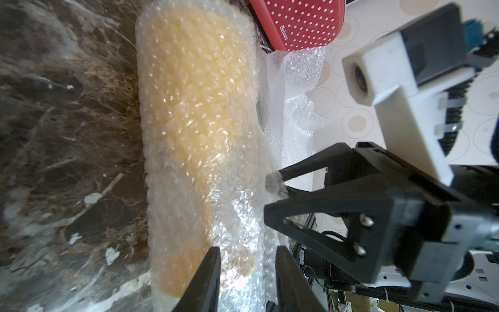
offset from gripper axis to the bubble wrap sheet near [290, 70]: Right 7.9cm, then up 7.3cm.
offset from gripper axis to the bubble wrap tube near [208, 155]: Left 2.5cm, then up 3.7cm.
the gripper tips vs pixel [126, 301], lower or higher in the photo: Higher.
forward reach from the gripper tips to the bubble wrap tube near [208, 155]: 3.9cm.
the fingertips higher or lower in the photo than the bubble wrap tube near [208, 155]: Lower.
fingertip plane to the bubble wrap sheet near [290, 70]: 28.9cm.
